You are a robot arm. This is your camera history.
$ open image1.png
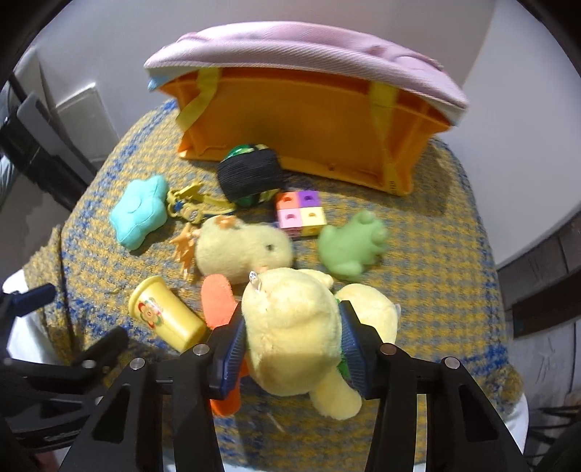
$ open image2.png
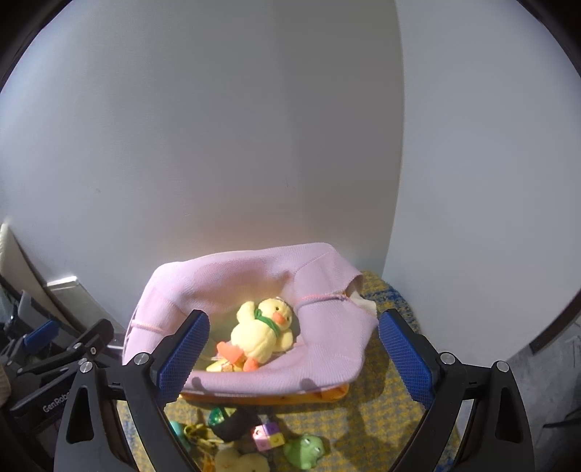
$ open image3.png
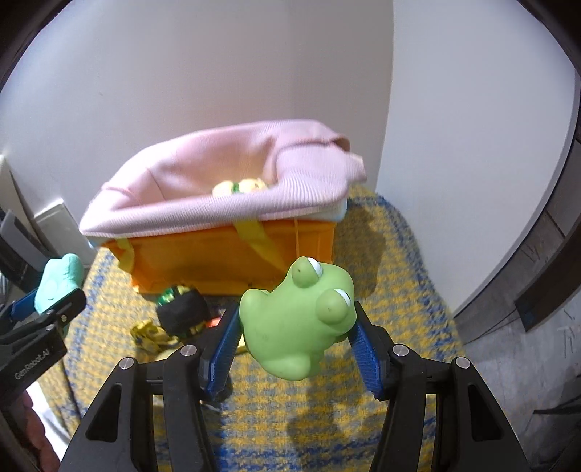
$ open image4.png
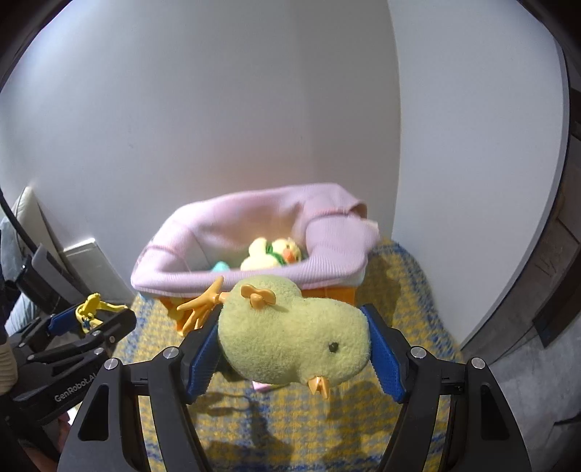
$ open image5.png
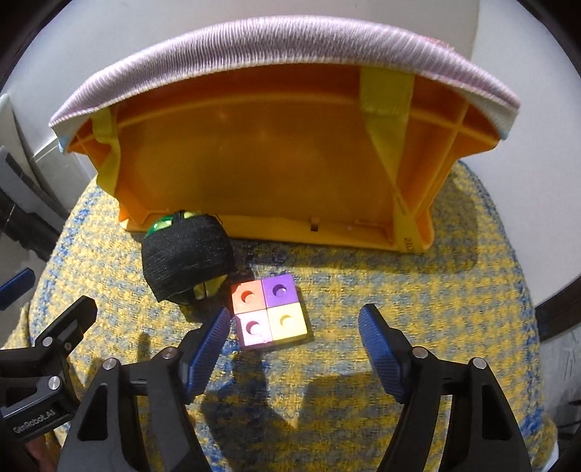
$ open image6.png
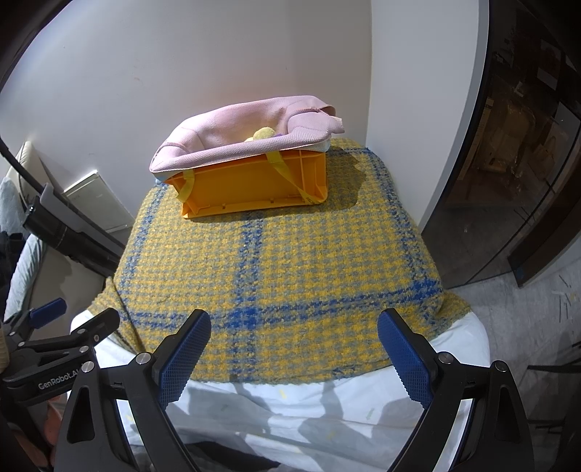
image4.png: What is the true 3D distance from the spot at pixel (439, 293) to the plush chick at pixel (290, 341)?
34.6 cm

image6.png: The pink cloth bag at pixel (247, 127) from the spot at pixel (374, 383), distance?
50.0 cm

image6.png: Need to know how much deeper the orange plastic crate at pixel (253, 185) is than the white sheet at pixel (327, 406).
15.4 cm

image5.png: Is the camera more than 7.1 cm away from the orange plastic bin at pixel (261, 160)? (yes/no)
yes

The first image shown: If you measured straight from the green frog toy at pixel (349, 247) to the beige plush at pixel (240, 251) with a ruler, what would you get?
8.6 cm

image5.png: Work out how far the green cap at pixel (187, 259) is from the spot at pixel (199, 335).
4.2 cm

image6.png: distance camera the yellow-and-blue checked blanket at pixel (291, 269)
33.7 cm

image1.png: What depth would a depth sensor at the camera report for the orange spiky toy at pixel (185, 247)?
16.6 cm

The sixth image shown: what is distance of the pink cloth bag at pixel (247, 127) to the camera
41.5 cm

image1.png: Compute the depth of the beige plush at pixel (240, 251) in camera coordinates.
15.0 cm

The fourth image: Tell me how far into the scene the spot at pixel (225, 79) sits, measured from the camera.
31.1 cm

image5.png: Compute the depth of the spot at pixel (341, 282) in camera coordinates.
15.1 cm

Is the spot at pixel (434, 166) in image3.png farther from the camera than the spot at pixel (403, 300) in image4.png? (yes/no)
no

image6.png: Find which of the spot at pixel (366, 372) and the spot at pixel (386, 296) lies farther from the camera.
the spot at pixel (386, 296)

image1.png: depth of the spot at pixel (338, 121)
17.8 cm

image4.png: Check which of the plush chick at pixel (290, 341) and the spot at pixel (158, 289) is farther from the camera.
the spot at pixel (158, 289)

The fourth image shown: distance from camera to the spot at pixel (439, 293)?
31.7 cm

